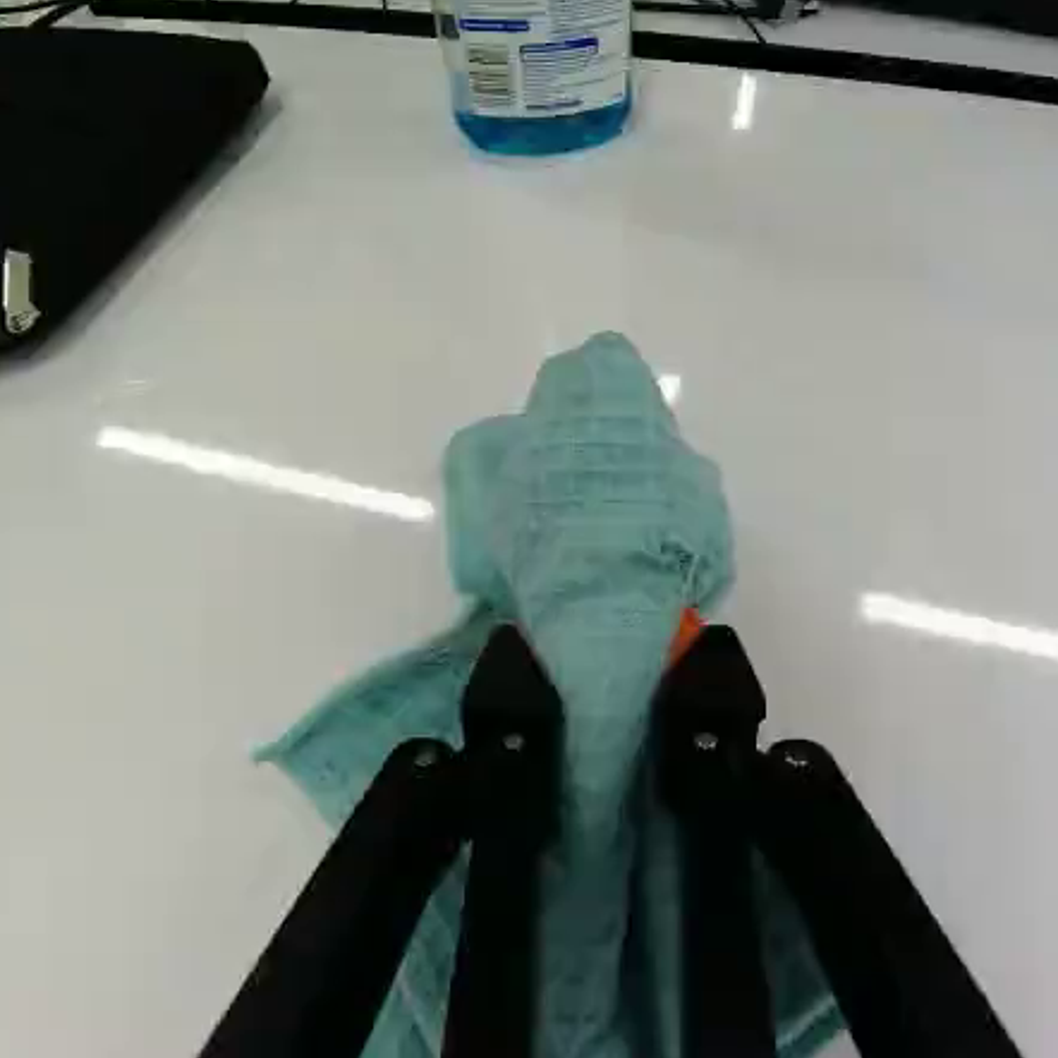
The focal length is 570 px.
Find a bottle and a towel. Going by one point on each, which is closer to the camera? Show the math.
Bottle: pixel (534, 27), depth ≈ 29.6 cm
Towel: pixel (590, 496), depth ≈ 16.6 cm
Depths: 16.6 < 29.6
Closer: towel
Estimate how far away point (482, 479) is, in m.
0.18
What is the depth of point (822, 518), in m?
0.23
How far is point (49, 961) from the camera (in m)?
0.16
